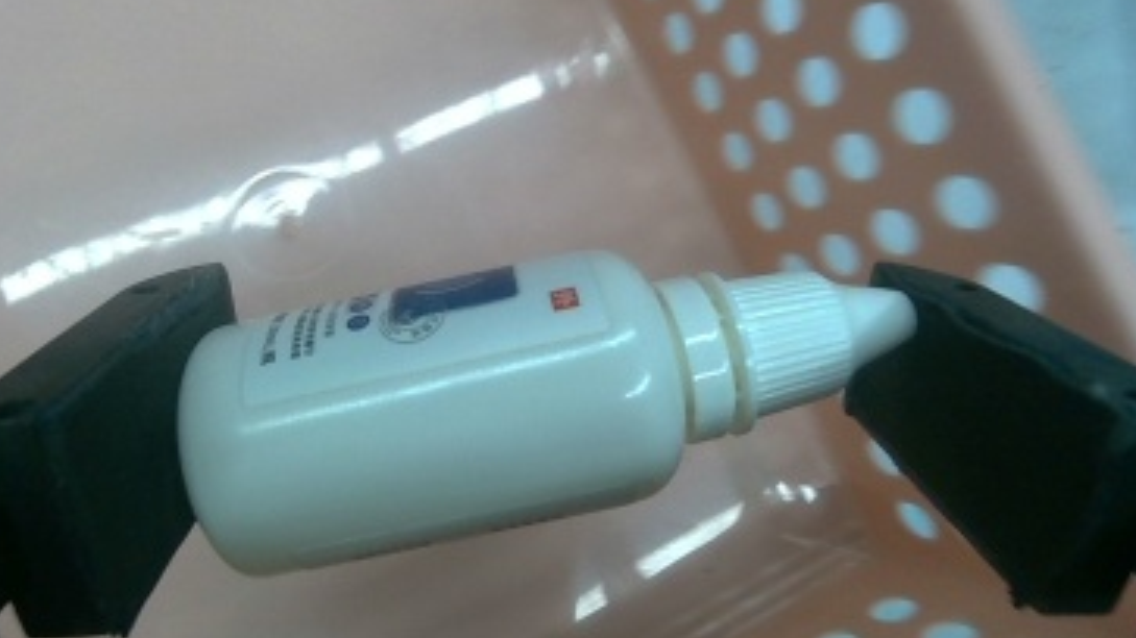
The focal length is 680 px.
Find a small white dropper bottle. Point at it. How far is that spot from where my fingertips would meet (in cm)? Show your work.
Where the fingertips would meet: at (543, 308), depth ≈ 10.8 cm
Small white dropper bottle: at (477, 389), depth ≈ 7.1 cm
Forward = object depth - fingertip depth = 7.1 - 10.8 = -3.7 cm
Right of the fingertips ≈ -0.9 cm
Down from the fingertips ≈ 1.0 cm
Total distance = √(forward² + right² + down²) = √((-3.7)² + (-0.9)² + 1.0²) = 3.9 cm
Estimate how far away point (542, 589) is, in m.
0.157
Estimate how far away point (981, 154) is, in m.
0.100
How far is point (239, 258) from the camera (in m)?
0.157
